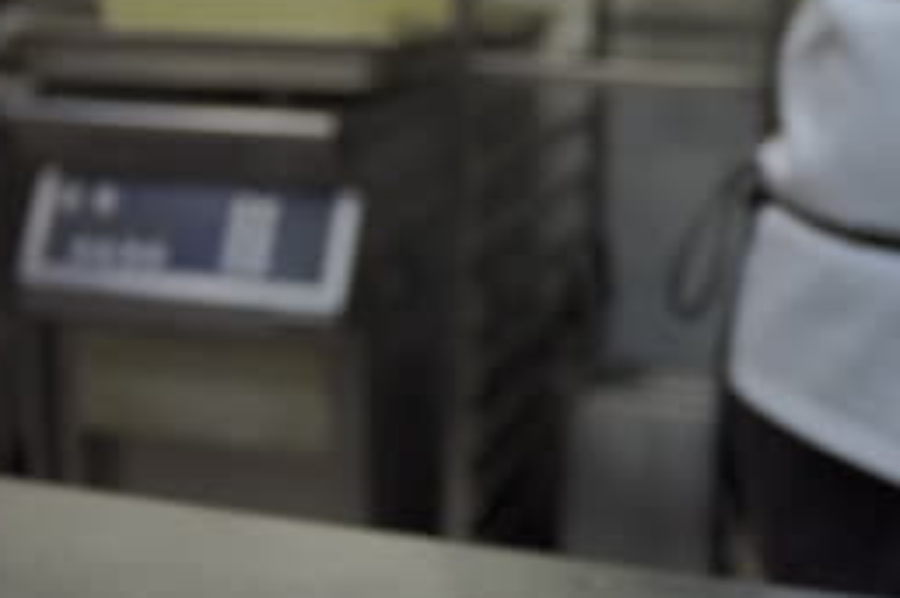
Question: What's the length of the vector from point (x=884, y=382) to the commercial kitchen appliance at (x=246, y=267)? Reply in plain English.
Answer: roughly 1.02 meters

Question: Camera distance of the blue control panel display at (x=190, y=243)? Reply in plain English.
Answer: The camera is 2.99 meters from the blue control panel display at (x=190, y=243).

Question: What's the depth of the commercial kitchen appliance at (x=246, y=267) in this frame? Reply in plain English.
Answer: That's 2.97 meters.

